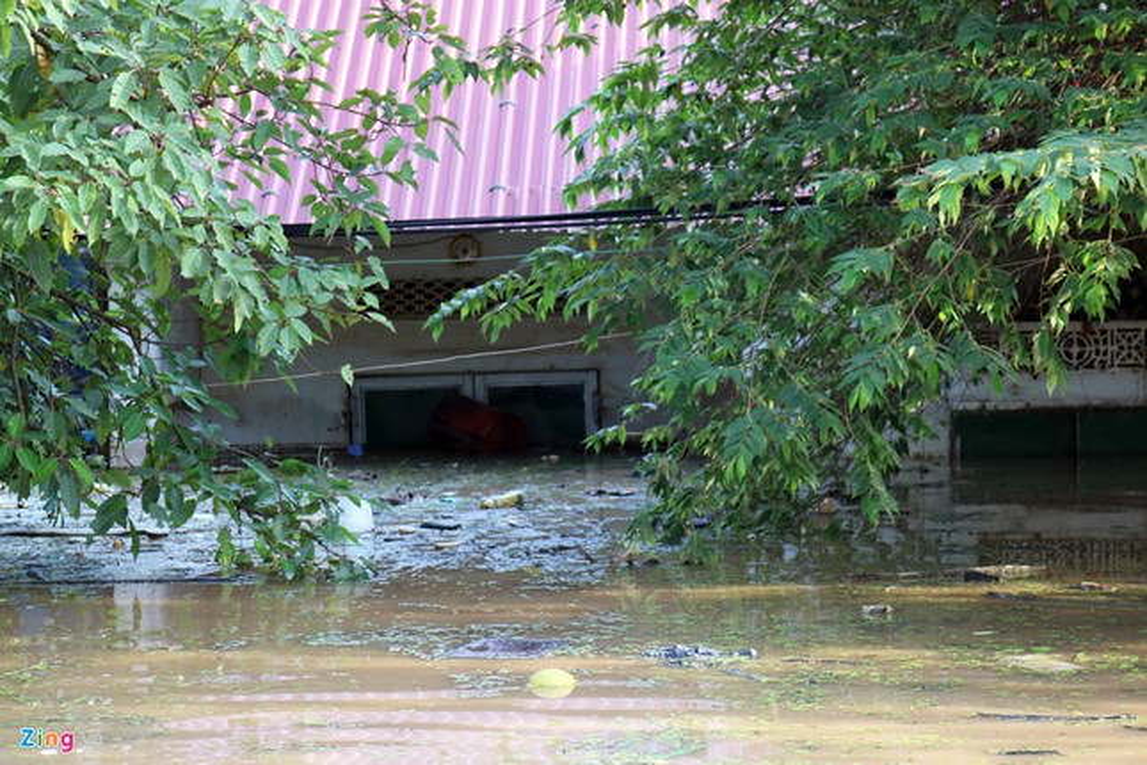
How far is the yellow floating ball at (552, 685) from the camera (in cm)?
936.5
